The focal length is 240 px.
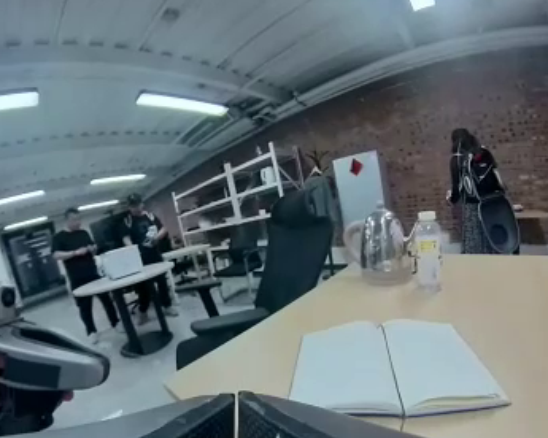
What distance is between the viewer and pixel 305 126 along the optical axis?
11.897 feet

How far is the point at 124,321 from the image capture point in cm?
169.0

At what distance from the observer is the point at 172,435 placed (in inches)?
1.85

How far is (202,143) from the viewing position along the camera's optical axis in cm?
422.0

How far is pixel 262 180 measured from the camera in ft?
11.92

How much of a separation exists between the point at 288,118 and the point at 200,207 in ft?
7.11

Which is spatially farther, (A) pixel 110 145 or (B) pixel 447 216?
(A) pixel 110 145

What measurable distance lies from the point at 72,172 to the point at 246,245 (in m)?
3.73

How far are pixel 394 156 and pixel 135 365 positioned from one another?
358.5 cm

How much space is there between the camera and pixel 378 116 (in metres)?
3.01

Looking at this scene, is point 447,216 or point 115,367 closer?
point 115,367

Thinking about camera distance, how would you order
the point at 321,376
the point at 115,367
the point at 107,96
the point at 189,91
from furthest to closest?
the point at 189,91 → the point at 107,96 → the point at 115,367 → the point at 321,376

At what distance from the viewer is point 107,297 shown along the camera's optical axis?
2262mm

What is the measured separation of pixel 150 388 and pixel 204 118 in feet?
12.25

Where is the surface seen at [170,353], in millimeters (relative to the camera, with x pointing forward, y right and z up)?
(1665, -864, -1113)

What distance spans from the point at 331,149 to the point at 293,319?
324.9cm

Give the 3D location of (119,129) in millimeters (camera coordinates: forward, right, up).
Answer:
(3213, -2247, 1484)

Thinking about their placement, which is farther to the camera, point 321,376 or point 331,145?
point 331,145

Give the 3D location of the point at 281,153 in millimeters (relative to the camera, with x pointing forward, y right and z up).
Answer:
(3617, 125, 972)

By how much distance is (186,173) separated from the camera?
5368 millimetres

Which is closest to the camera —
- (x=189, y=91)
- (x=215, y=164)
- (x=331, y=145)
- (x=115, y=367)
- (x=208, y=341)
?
(x=208, y=341)

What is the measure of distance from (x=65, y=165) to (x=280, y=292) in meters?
4.54

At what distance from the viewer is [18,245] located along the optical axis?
3409 millimetres
